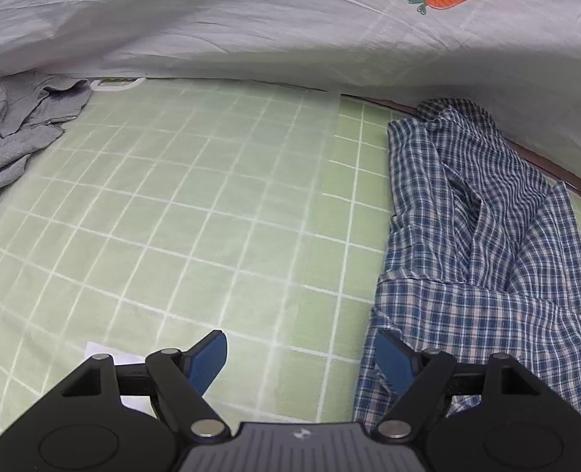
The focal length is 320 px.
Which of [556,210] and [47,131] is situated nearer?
[556,210]

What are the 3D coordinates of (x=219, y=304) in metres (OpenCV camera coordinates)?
(-0.049, 0.046, 0.210)

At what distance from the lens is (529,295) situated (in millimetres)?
193

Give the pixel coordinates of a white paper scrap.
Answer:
[127,359]

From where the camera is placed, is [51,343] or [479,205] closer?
[51,343]

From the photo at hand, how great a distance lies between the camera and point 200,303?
0.684 ft

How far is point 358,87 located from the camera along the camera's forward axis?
36.6cm

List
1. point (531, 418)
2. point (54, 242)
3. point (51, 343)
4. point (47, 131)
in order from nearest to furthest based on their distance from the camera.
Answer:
point (531, 418) → point (51, 343) → point (54, 242) → point (47, 131)

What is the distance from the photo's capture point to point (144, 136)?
0.305 meters

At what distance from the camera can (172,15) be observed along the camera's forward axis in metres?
0.328

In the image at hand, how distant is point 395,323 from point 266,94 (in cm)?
31.4

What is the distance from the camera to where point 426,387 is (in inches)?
2.82

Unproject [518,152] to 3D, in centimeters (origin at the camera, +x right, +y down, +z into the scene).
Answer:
(34.4, -13.5, 37.9)

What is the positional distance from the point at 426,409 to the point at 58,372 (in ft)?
0.747

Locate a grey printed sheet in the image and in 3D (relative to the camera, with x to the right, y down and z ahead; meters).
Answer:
(259, 30), at (-0.038, -0.245, 0.317)

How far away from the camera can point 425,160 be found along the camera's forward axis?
27.2cm

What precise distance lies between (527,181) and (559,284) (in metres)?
0.192

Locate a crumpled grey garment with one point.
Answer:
(9, 131)

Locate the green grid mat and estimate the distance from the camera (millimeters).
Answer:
(200,216), 251 millimeters

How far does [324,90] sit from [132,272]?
0.320 meters

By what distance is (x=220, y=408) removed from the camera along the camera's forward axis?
0.555 feet
